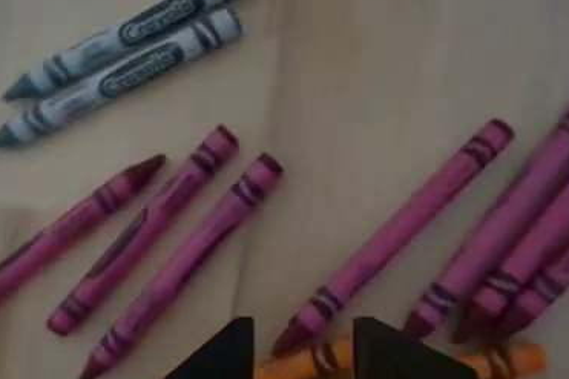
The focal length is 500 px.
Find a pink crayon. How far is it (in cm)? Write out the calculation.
Location: (480, 151)
Endpoints: (277, 354), (506, 123)
Span in the image = sqrt((506 - 277)^2 + (354 - 123)^2) = 325 px
True span: about 9.3 cm
Distance from the camera = focal length * true span / span in the image = 500 * 9.3 / 325 = 14.3 cm
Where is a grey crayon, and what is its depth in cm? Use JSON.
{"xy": [213, 29], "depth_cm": 15.0}
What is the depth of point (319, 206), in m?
0.150
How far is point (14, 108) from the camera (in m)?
0.164
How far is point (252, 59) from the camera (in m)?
0.154
